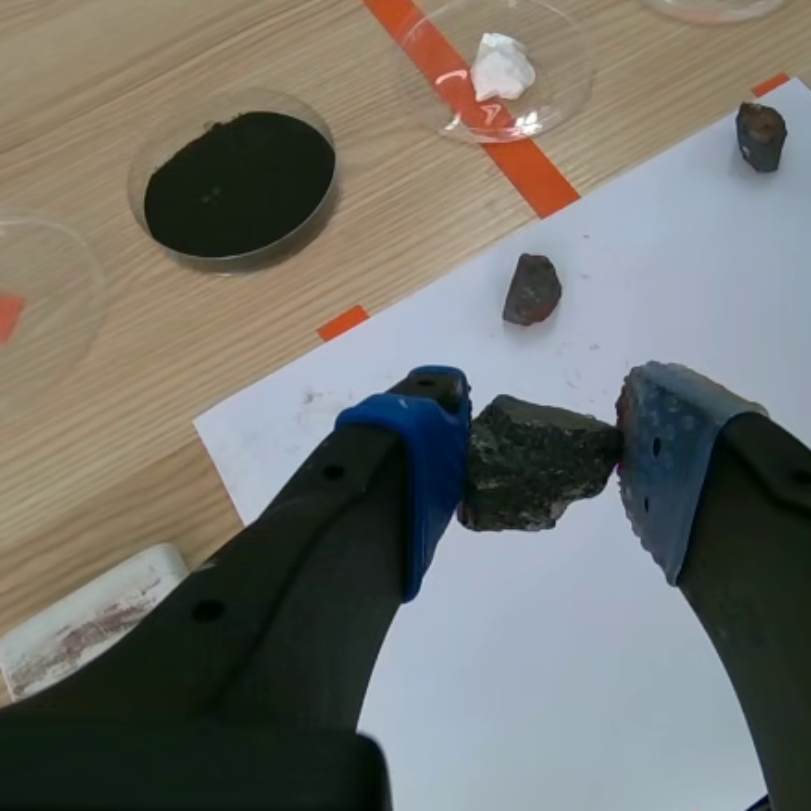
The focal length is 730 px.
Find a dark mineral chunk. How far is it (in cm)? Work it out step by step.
Location: (537, 456)
Opposite edges: (468, 459), (605, 481)
Size in the image = √((605 - 468)² + (481 - 459)²) = 139 px
True size ≈ 2.5 cm
Depth = focal length · true size / size in the image = 730 · 2.5 / 139 = 13.1 cm
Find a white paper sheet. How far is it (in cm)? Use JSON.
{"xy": [550, 693], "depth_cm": 22.9}
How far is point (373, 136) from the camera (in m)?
0.319
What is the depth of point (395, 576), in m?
0.116
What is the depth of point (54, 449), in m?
0.270
